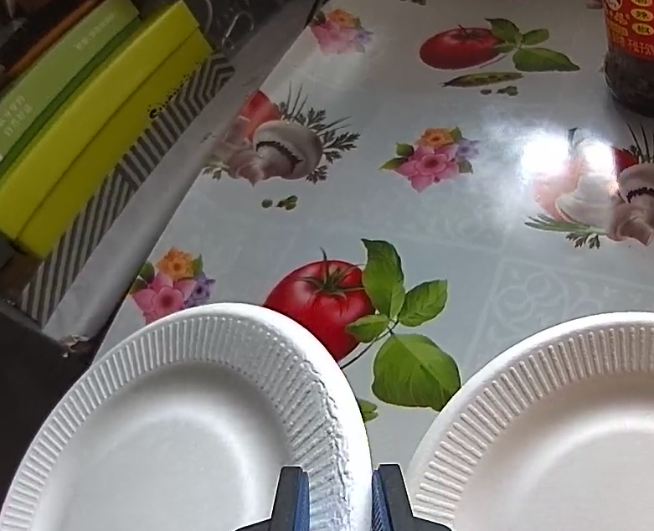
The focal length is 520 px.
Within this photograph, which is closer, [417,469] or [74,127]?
[417,469]

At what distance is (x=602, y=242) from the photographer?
223 millimetres

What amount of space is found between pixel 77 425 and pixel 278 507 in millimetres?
134

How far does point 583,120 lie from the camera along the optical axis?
277mm

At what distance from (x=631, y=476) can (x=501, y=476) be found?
0.05 meters

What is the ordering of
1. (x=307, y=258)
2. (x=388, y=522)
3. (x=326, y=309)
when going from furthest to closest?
(x=307, y=258), (x=326, y=309), (x=388, y=522)

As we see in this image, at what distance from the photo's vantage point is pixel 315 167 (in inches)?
13.63

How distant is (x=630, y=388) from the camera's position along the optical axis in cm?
16.6

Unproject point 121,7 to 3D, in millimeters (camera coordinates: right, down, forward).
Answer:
(-202, -266, 443)

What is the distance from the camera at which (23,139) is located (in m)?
0.38

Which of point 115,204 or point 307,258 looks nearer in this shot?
point 307,258

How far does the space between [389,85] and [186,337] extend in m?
0.27

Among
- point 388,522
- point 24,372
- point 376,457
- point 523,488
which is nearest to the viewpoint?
point 388,522

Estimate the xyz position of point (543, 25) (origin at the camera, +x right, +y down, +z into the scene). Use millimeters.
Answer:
(169, -199, 356)

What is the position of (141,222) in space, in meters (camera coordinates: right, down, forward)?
(-0.156, -0.040, 0.418)

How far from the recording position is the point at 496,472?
0.558 feet

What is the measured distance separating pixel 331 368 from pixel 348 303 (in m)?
0.12

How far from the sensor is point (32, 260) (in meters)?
0.40

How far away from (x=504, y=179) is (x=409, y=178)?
0.189ft

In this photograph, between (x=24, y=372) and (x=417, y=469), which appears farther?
(x=24, y=372)

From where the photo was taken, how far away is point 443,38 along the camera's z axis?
1.286 feet

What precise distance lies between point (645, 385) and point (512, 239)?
0.10m

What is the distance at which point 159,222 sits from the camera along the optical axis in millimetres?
417
